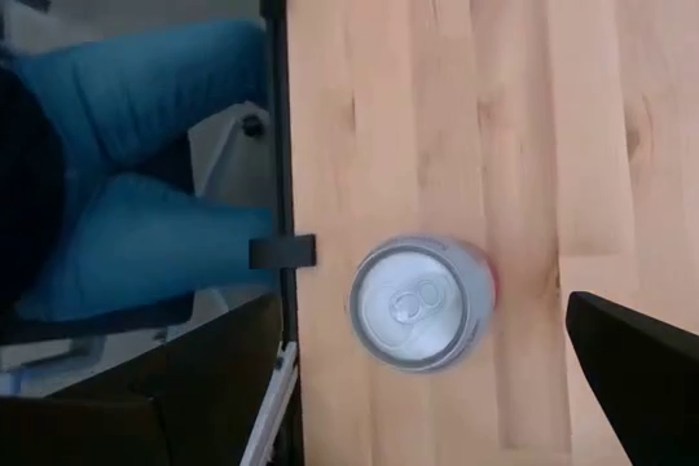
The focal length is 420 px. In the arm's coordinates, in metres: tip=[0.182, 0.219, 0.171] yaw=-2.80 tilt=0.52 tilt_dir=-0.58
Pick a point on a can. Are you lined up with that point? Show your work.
Can: pixel (423, 295)
Spot straight below the gripper: (467, 290)
Gap right in the picture ≈ -0.017 m
Gap up in the picture ≈ -0.003 m
Picture right, in the arm's axes = (cos(yaw), sin(yaw)) = (cos(-2.80), sin(-2.80)) = (-0.942, -0.335)
Picture up, in the arm's axes = (-sin(yaw), cos(yaw)) = (0.335, -0.942)
Move = gap right × picture right + gap up × picture up = -0.017 × (-0.942, -0.335) + (-0.003) × (0.335, -0.942) = (0.015, 0.009) m
Target = tip + move = (0.182, 0.219) + (0.015, 0.009) = (0.197, 0.228) m
Distance to move = √(0.015² + 0.009²) = 0.017 m
Lined up (within 0.02 m)? 0.017 < 0.02, so yes
